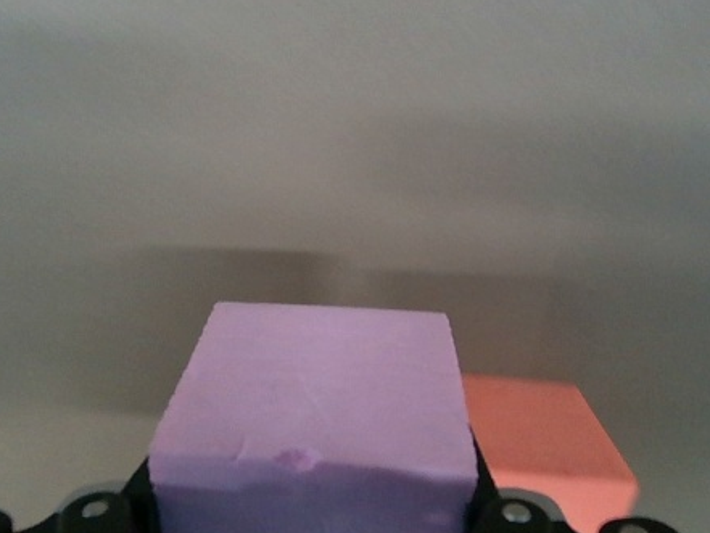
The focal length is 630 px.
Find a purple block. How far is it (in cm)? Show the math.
Pixel: (314, 466)
Endpoints: (150, 457), (474, 457)
Size in the image = 474 - 150 = 324 px
True size ≈ 6.1 cm
Distance from the camera = focal length * true size / size in the image = 630 * 6.1 / 324 = 11.9 cm
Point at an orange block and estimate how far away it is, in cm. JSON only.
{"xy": [543, 442], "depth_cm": 20.8}
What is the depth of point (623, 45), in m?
0.21
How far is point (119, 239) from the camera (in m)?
0.23
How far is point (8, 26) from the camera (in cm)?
20.2
